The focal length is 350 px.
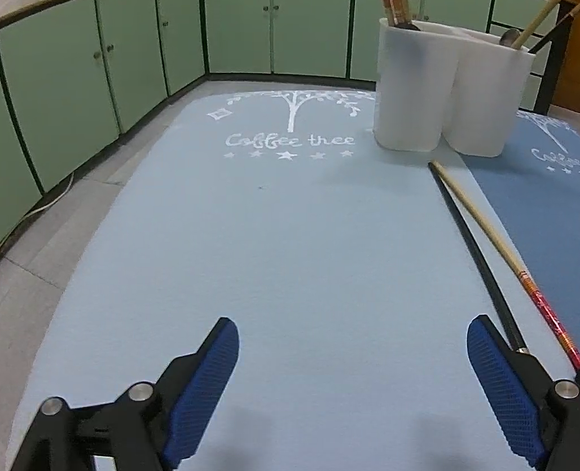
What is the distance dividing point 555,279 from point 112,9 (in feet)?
5.590

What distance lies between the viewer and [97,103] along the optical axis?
4.143 feet

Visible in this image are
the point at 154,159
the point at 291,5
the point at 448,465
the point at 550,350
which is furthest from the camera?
the point at 291,5

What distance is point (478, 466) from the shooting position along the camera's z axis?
0.117m

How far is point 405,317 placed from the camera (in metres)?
0.185

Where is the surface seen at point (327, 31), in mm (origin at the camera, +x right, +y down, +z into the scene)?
(165, -1118, 1663)

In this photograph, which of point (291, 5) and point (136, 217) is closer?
point (136, 217)

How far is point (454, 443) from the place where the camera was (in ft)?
0.421

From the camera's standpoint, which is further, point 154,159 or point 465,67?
point 154,159

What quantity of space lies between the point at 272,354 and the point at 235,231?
100mm

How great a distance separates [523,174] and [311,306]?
0.845 ft

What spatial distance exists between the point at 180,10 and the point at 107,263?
76.10 inches

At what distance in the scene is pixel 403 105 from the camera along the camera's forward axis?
28.6cm

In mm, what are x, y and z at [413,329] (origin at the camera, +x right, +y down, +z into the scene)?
(67, 53, 179)

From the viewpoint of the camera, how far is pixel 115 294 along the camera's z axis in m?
0.209

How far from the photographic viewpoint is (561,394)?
2.26 inches

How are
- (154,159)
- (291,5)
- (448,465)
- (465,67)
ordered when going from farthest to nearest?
(291,5) → (154,159) → (465,67) → (448,465)

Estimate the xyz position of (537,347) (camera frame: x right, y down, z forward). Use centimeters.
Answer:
(14.1, 6.8, 15.6)

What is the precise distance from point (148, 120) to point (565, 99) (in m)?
2.760

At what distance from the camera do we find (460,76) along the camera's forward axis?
26.0 centimetres

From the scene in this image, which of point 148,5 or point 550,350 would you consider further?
point 148,5

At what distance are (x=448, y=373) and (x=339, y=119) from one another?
29.5cm

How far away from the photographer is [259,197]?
0.274 meters
